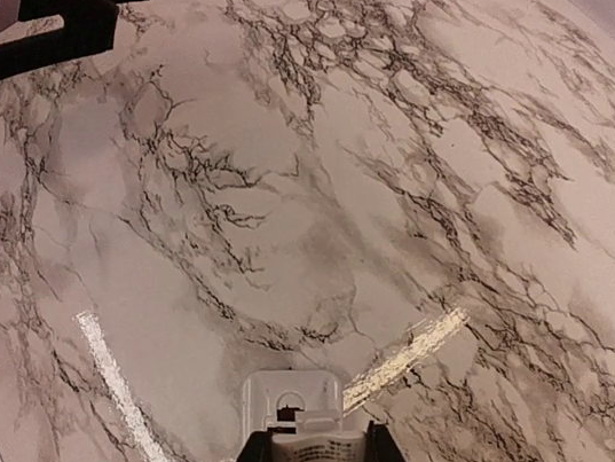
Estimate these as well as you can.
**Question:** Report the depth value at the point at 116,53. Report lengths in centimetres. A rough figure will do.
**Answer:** Approx. 30 centimetres

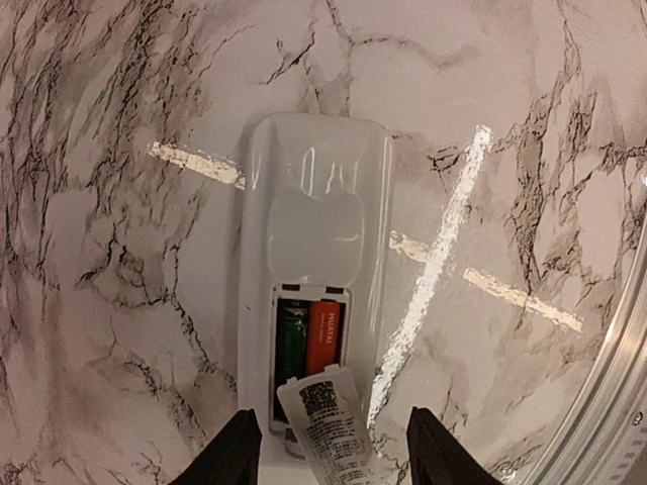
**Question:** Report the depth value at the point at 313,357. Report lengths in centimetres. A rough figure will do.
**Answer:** Approx. 11 centimetres

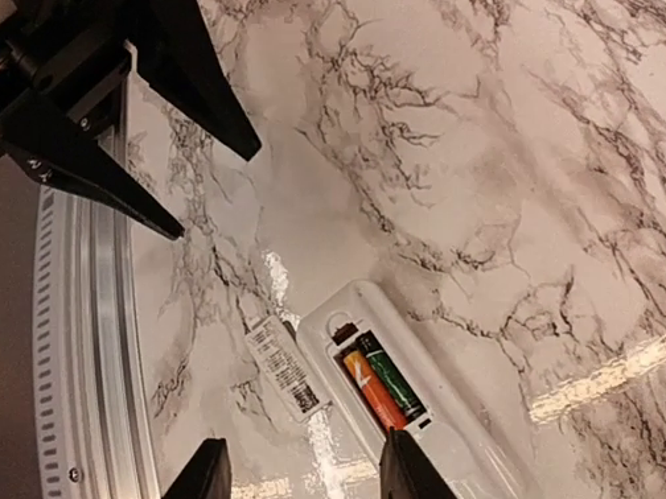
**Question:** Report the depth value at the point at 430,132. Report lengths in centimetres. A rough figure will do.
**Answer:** Approx. 25 centimetres

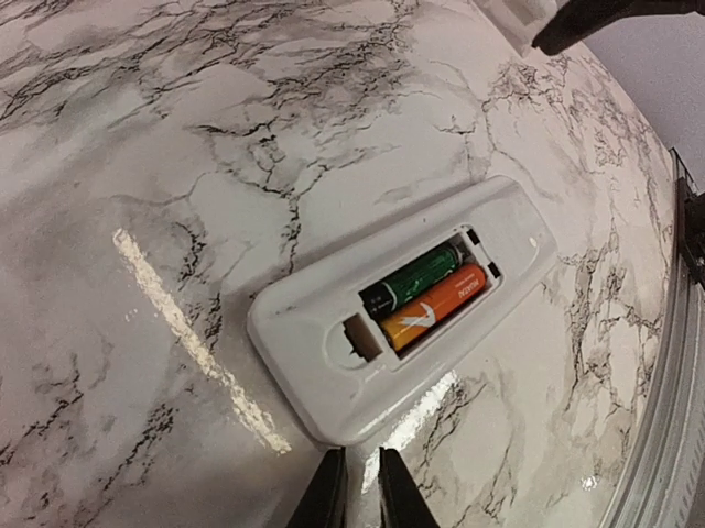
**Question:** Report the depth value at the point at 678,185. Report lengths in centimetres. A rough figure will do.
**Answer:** Approx. 37 centimetres

